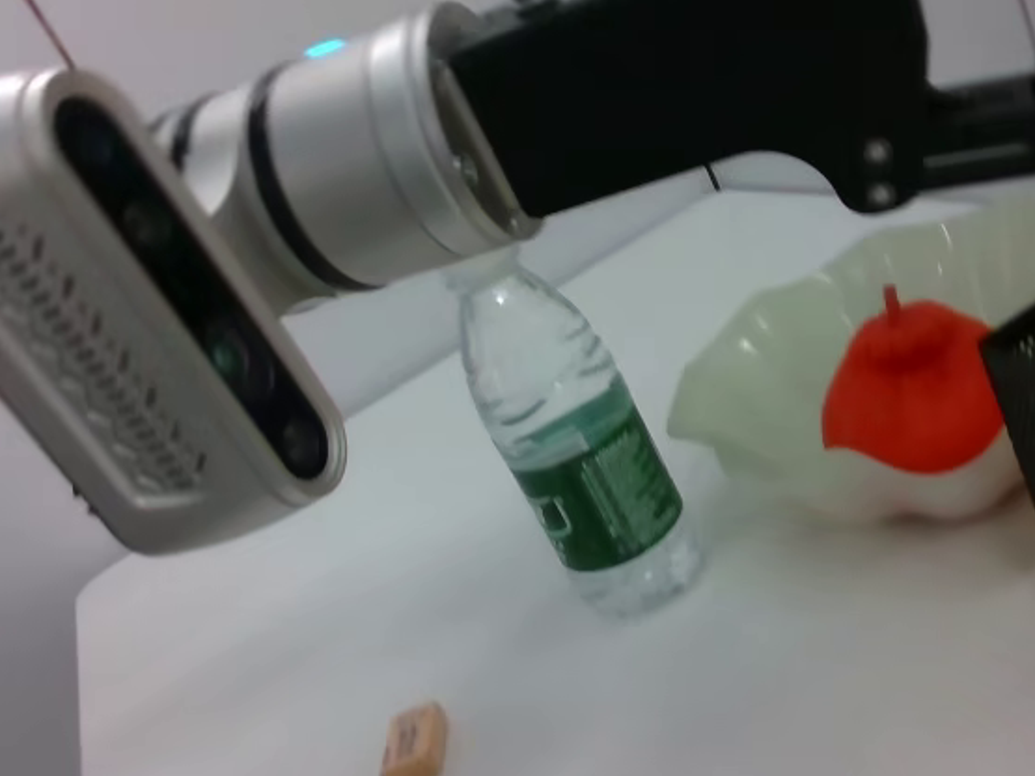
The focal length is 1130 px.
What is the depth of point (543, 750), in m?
0.43
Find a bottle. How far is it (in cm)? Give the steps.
Position in the image: (551, 396)
Edge pixels: (505, 462), (631, 399)
Size in the image = √((631 - 505)² + (462 - 399)²) = 141 px
Real size ≈ 5.7 cm
Distance from the camera = focal length × real size / size in the image = 1130 × 5.7 / 141 = 45.7 cm
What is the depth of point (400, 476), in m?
0.73
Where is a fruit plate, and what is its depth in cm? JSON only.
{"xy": [750, 396], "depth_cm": 54.4}
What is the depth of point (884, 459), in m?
0.43
